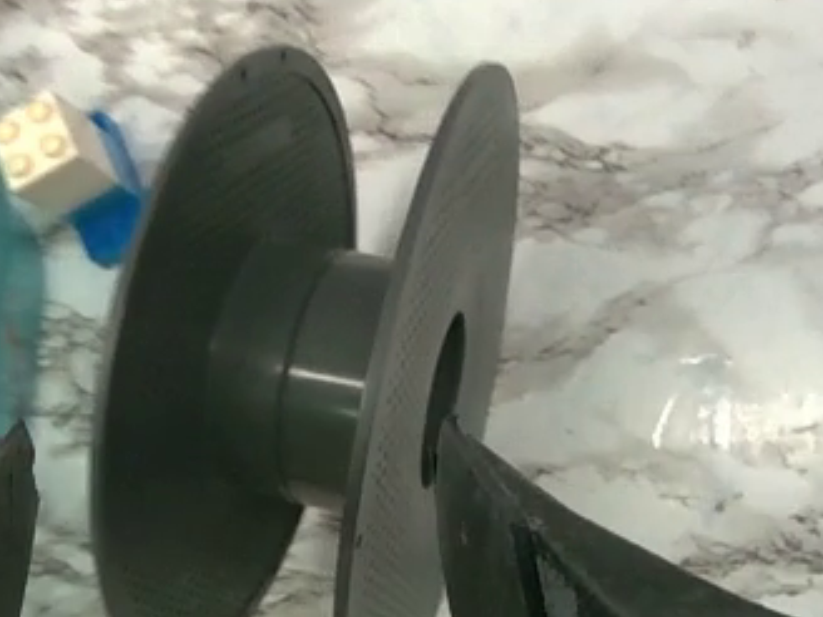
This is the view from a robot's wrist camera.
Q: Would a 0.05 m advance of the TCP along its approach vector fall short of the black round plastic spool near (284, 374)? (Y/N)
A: Y.
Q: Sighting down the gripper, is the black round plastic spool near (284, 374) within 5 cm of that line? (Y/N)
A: N.
